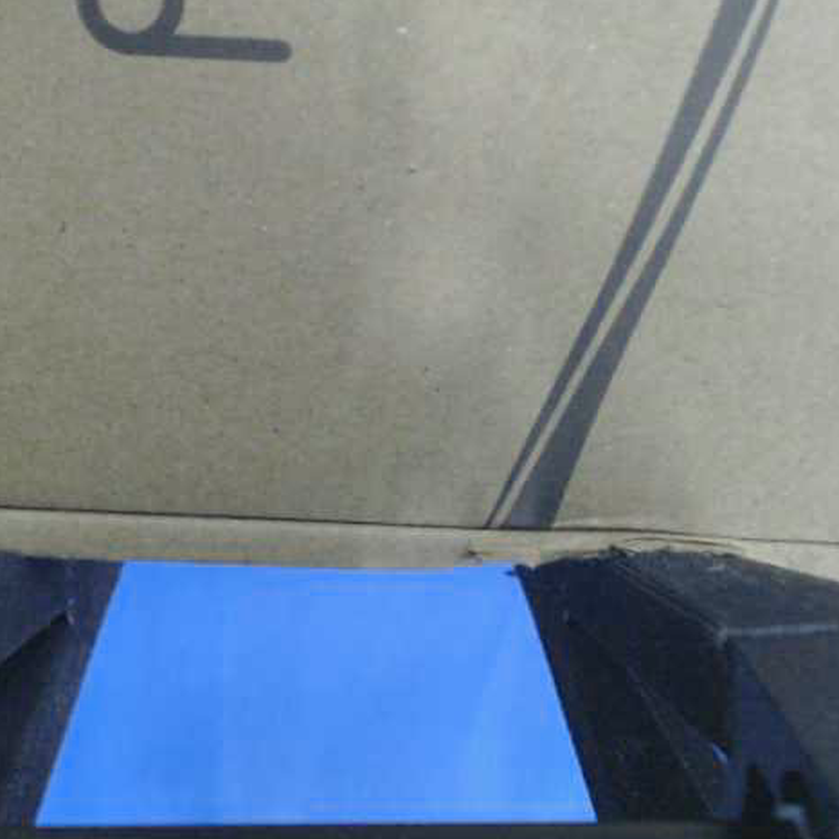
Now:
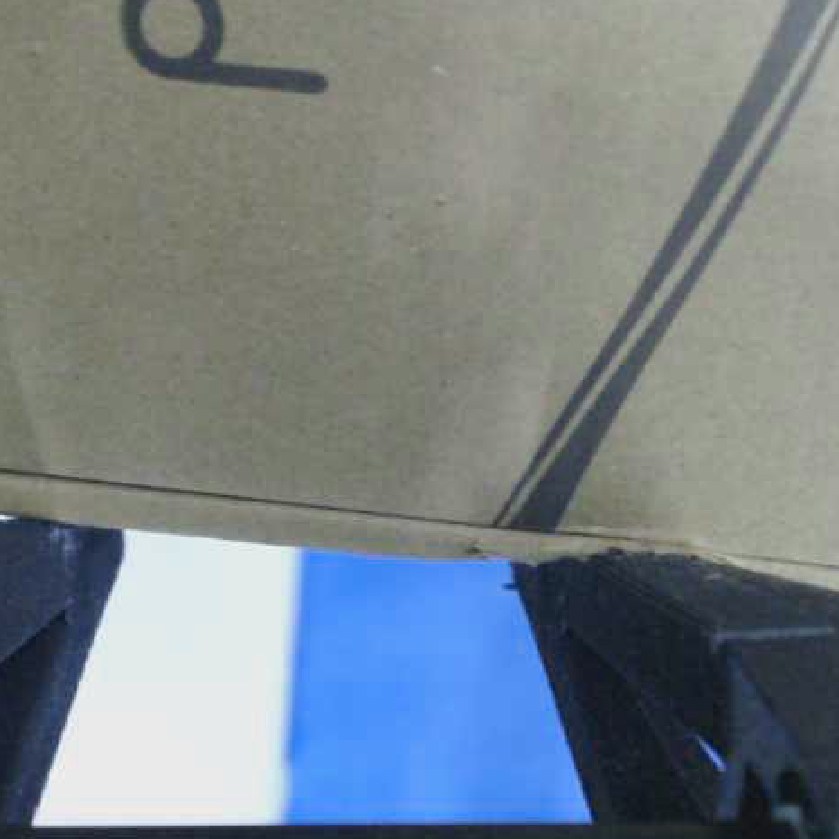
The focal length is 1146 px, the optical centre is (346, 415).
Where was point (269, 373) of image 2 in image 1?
moved
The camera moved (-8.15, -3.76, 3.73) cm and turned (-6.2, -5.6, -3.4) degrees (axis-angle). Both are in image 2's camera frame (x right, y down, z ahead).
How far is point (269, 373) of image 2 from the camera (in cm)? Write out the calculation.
In image 1: it moved, so can't triangulate
Estimated depth ~ 13.2 cm
